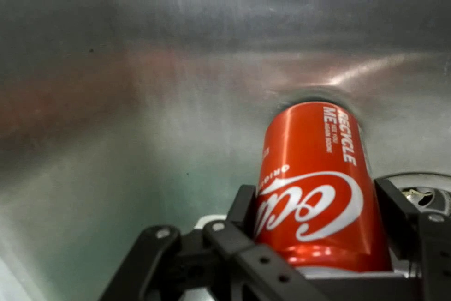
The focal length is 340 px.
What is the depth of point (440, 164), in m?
0.20
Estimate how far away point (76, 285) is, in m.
0.16
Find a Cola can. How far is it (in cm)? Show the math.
Position in the image: (314, 142)
Edge pixels: (256, 204), (372, 181)
Size in pixels = √((372 − 256)² + (204 − 181)²) = 118 px
True size ≈ 5.1 cm
Distance from the camera = focal length × true size ÷ size in pixels = 340 × 5.1 ÷ 118 = 14.7 cm
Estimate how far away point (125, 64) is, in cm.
16.5
